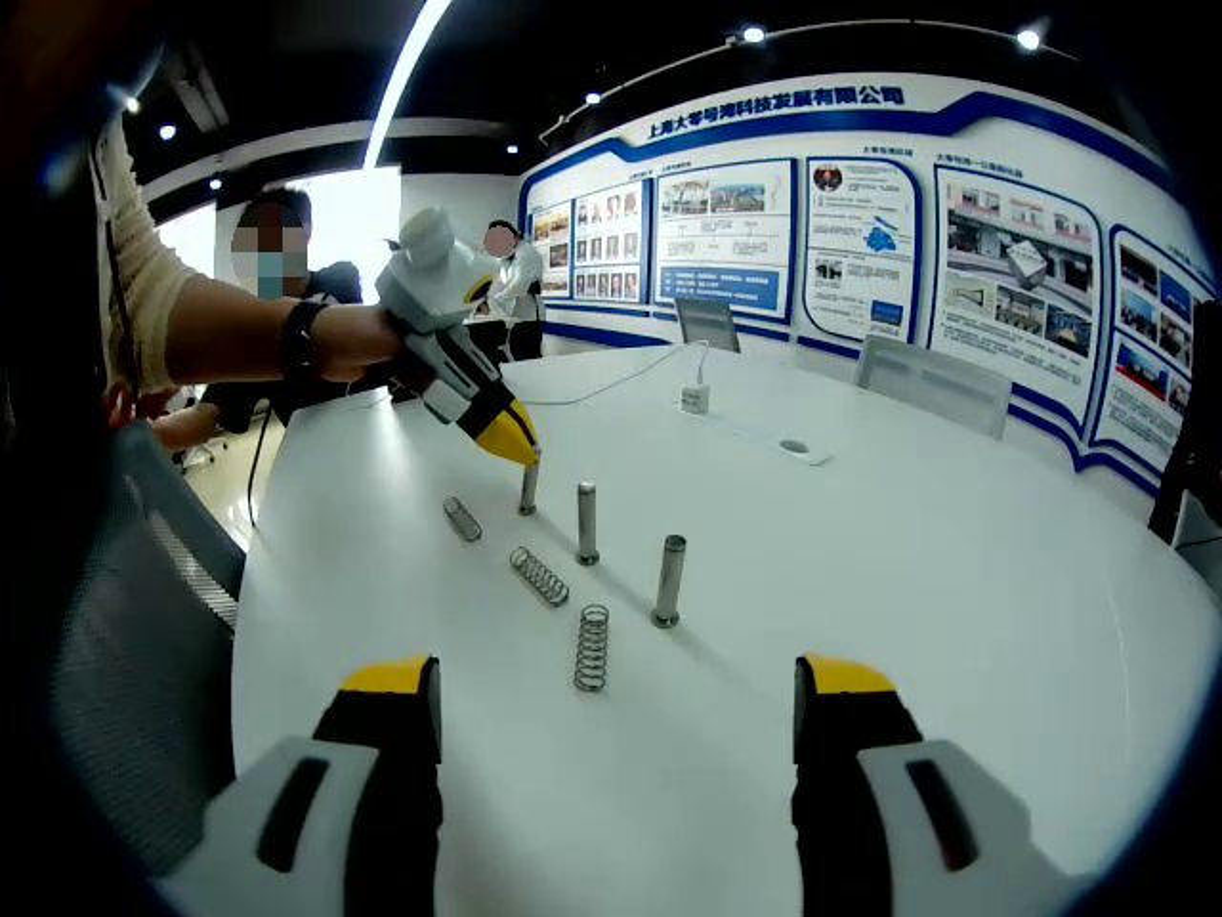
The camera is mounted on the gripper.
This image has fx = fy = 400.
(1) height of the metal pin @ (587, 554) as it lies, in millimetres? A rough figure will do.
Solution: 55
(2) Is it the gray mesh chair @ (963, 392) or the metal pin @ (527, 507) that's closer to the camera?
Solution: metal pin
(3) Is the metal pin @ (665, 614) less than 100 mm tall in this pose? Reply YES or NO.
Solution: YES.
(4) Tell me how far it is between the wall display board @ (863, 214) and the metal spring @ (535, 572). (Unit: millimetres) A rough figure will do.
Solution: 2267
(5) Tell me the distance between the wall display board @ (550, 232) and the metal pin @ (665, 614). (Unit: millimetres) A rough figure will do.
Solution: 4396
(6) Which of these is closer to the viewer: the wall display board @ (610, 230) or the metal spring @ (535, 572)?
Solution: metal spring
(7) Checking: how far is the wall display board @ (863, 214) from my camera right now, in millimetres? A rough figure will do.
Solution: 1471
